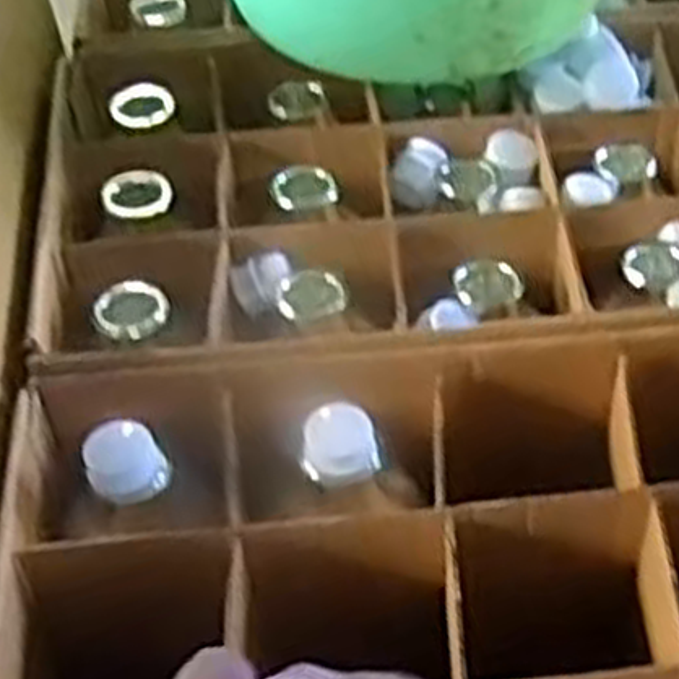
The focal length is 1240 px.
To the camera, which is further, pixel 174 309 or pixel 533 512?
pixel 174 309

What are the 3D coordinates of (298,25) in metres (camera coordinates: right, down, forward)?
(-0.024, -0.198, 0.831)

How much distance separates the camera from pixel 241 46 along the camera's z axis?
90.4 centimetres

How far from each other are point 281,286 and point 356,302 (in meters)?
0.052

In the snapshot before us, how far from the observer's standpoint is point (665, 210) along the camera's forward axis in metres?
0.826

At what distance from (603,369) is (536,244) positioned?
0.395 feet

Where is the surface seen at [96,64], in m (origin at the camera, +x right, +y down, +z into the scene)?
(-0.163, -0.185, 0.904)

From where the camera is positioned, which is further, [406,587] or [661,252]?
[661,252]

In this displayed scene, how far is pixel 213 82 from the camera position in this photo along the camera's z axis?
2.938 feet

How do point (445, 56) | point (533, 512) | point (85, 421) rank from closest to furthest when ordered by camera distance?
1. point (533, 512)
2. point (85, 421)
3. point (445, 56)

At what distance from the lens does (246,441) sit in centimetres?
71.9

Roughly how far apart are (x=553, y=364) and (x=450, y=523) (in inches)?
5.40

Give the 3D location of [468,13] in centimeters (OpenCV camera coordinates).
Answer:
(8.1, -19.9, 79.2)

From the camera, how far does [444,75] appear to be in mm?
838

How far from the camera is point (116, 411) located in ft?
2.352

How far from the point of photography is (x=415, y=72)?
2.718 feet

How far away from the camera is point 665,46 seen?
91.6 centimetres

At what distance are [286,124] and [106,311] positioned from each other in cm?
20.7

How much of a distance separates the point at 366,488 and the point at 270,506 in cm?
5.9

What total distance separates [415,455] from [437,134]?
10.83 inches

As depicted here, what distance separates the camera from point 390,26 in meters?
0.797

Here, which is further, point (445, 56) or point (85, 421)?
point (445, 56)

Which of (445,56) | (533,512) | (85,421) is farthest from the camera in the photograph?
(445,56)
